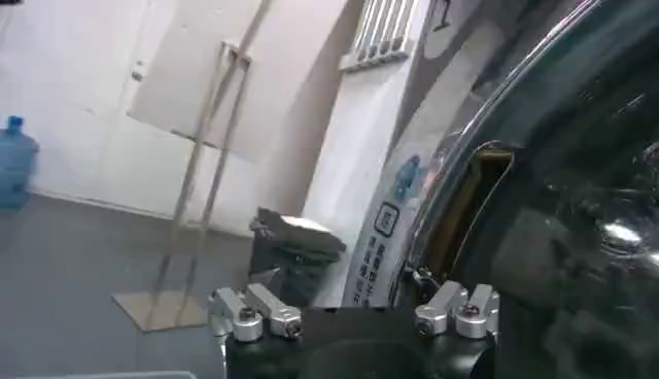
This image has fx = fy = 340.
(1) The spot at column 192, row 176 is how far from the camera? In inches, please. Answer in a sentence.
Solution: The spot at column 192, row 176 appears at a camera distance of 48.4 in.
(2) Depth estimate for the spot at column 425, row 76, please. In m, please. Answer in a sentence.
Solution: The spot at column 425, row 76 lies at roughly 0.292 m from the camera.
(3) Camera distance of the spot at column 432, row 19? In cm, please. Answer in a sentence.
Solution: Looking through the camera, the spot at column 432, row 19 is about 29.9 cm away.
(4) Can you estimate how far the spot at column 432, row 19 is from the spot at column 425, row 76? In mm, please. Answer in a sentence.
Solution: Measured in 3D, the distance from the spot at column 425, row 76 to the spot at column 432, row 19 is 56 mm.
